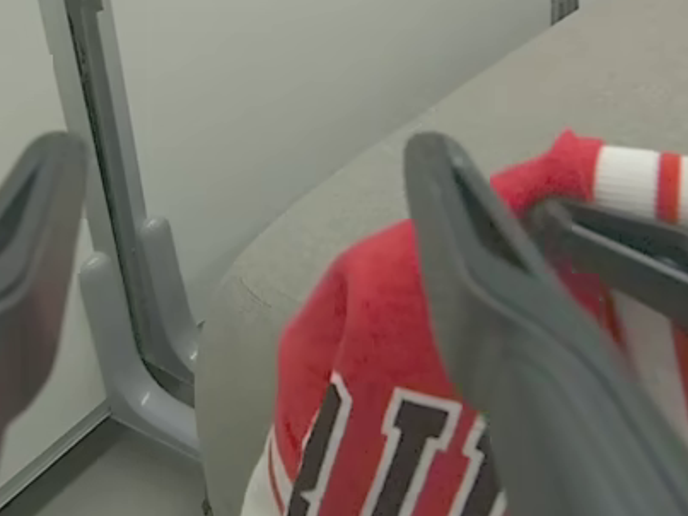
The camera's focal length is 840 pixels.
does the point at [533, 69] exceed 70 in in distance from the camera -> no
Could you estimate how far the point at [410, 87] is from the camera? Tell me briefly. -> It's roughly 47.2 in from the lens.
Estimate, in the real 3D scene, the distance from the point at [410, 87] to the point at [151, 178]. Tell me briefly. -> About 19.3 in.
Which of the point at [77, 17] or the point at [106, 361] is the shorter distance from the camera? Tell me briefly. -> I'd say the point at [77, 17].
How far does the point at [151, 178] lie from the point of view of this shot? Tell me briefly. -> The depth is 33.3 in.
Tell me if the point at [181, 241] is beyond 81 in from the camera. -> no
